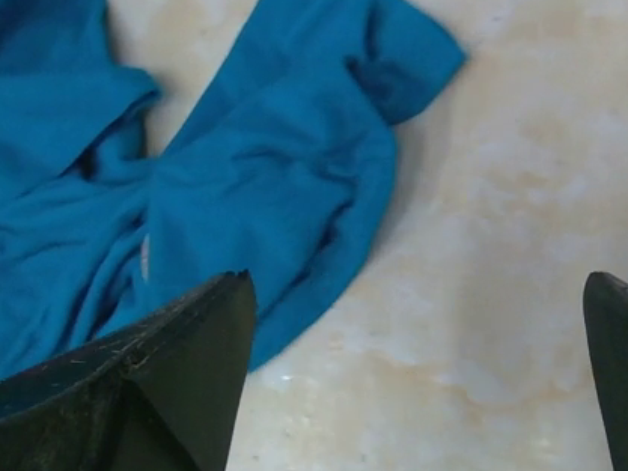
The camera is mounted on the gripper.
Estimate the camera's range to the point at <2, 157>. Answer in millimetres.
approximately 345 mm
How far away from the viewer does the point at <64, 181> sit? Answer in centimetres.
approximately 33.2 cm
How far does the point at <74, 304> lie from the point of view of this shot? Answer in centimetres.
approximately 30.7 cm
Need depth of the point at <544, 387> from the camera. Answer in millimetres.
approximately 228 mm
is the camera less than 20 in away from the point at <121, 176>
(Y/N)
Y
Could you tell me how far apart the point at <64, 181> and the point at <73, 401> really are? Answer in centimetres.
approximately 26.7 cm
